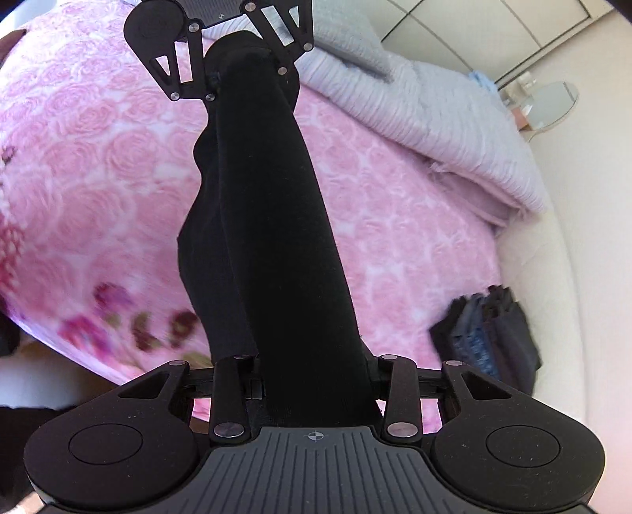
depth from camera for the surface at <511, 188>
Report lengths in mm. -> Approx. 823 mm.
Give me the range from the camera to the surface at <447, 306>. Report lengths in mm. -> Approx. 716 mm.
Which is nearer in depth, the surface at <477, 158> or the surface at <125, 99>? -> The surface at <125, 99>.
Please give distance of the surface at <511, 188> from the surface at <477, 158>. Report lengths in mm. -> Approx. 169 mm.
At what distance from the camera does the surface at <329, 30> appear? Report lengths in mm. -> Approx. 669 mm.
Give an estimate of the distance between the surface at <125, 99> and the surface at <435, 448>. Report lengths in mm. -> Approx. 722 mm.
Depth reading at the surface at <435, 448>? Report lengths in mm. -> Approx. 50 mm.
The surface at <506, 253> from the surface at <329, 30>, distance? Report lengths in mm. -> Approx. 989 mm.
